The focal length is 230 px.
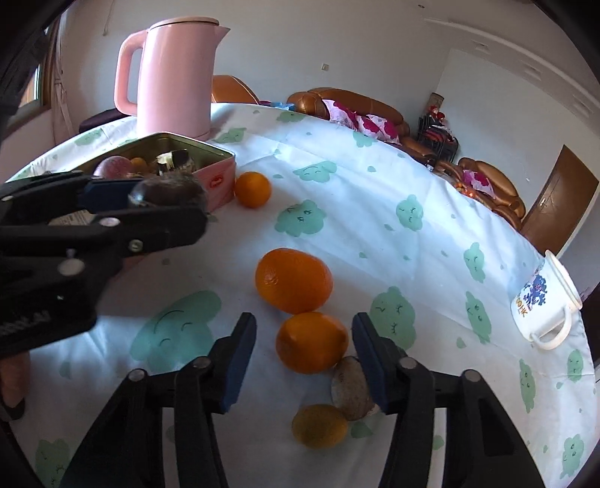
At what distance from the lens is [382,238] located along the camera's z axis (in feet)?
0.79

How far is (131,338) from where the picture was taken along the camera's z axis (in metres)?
0.11

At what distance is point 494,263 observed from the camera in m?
0.26

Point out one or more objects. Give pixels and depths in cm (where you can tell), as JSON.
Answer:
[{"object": "large orange", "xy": [294, 280], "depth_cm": 12.7}, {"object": "small yellow fruit", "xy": [319, 426], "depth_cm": 8.7}, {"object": "tall pink kettle", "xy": [174, 71]}, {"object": "cloud-patterned tablecloth", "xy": [337, 210], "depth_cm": 25.8}, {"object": "white mug", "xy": [540, 304]}, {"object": "small orange", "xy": [311, 342], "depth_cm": 11.1}]

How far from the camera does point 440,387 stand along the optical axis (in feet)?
0.20

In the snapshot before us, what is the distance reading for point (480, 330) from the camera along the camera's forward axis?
0.573 feet

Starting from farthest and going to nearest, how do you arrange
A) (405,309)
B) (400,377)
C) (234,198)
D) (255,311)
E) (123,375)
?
(234,198), (405,309), (255,311), (123,375), (400,377)

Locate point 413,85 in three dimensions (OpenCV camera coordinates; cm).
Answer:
(187.0, -293.3, 272.8)

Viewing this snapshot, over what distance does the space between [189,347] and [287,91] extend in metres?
2.83

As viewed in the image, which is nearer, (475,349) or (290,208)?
(475,349)

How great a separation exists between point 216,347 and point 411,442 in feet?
0.25

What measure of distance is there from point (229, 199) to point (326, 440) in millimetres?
219

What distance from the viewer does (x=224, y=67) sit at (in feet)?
5.30

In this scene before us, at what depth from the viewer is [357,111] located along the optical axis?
2393 millimetres

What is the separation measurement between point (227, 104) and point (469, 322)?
53.5 centimetres

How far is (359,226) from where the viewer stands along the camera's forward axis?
0.24 meters

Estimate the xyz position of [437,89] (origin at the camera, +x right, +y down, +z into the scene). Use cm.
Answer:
(258.2, -323.9, 294.3)

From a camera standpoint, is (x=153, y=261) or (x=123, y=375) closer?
(x=123, y=375)
